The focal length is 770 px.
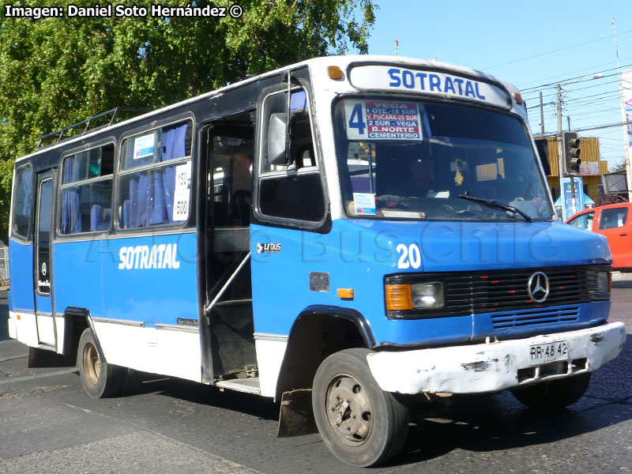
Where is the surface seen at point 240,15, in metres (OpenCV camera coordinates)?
(-1.54, -4.51, 15.73)

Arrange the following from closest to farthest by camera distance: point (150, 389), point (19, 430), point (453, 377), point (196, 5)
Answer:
point (453, 377)
point (19, 430)
point (150, 389)
point (196, 5)

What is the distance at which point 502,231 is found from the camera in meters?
5.13

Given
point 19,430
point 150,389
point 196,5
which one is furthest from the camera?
point 196,5

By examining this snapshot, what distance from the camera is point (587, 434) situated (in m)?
5.47

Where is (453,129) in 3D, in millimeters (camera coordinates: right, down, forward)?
(1008, -788, 5648)

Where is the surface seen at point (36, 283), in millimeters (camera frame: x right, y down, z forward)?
(-3414, 565, 9445)

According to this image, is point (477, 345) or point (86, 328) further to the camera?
point (86, 328)

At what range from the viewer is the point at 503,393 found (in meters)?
7.13

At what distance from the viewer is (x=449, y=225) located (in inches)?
200

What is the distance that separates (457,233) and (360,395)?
1209 mm

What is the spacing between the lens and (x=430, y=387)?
4.56 meters

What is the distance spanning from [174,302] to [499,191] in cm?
296

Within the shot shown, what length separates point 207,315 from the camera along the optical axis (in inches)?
253

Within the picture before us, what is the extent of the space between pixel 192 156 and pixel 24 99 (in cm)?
1219

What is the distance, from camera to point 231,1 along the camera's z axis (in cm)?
1573

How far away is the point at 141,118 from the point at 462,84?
10.7ft

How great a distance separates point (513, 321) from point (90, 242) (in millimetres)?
4927

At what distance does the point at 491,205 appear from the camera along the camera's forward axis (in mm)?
5484

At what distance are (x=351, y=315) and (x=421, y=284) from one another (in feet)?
1.65

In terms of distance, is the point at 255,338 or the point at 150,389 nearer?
the point at 255,338

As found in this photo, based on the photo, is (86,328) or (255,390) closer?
(255,390)

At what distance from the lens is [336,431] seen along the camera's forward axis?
511cm
